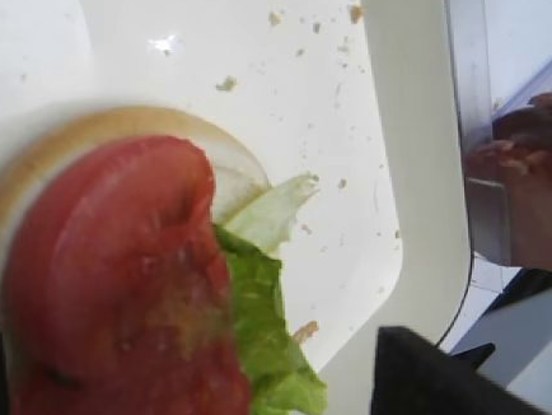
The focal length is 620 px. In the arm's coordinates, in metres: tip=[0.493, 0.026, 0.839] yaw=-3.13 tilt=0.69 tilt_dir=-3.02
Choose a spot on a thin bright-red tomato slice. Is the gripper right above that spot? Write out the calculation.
Thin bright-red tomato slice: at (125, 316)
Spot straight below the gripper: (132, 336)
Gap right in the image ≈ -0.002 m
Gap up in the image ≈ 0.005 m
Image right, in the arm's axes = (cos(yaw), sin(yaw)) = (cos(-3.13), sin(-3.13)) = (-1.000, -0.012)
Image up, in the arm's axes = (-sin(yaw), cos(yaw)) = (0.012, -1.000)
Move = gap right × image right + gap up × image up = -0.002 × (-1.000, -0.012) + 0.005 × (0.012, -1.000) = (0.002, -0.005) m
Goal = tip + move = (0.493, 0.026) + (0.002, -0.005) = (0.495, 0.021) m
Length of the move = √(0.002² + (-0.005)²) = 0.005 m
Lined up (within 0.02 m)? 0.005 < 0.02, so yes
